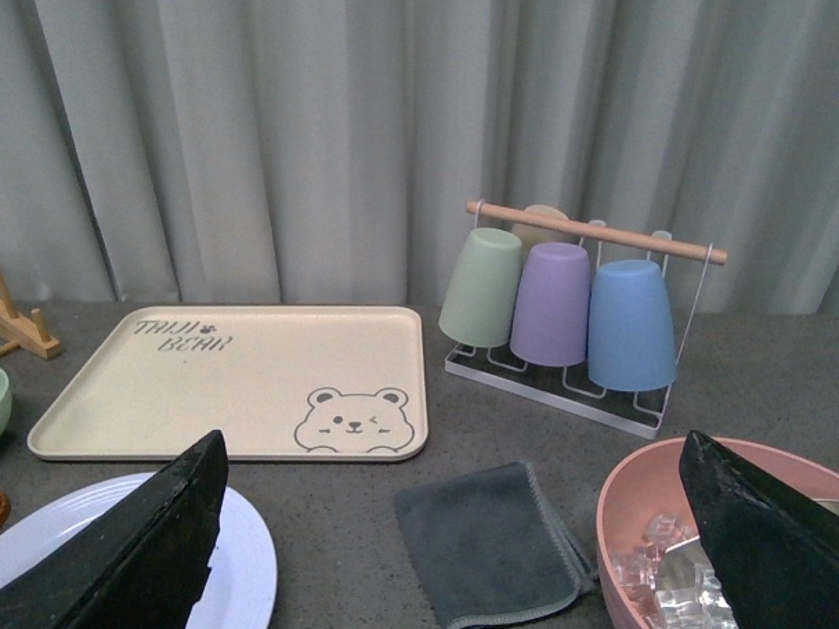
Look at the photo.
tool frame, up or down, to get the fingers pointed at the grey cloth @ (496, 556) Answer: down
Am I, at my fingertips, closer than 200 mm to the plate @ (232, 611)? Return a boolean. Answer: false
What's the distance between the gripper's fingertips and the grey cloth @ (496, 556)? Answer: roughly 353 mm
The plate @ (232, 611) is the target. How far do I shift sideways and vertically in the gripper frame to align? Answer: 116 mm to the left, 275 mm down
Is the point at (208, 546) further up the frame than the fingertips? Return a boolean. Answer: false
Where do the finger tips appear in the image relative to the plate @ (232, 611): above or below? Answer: above
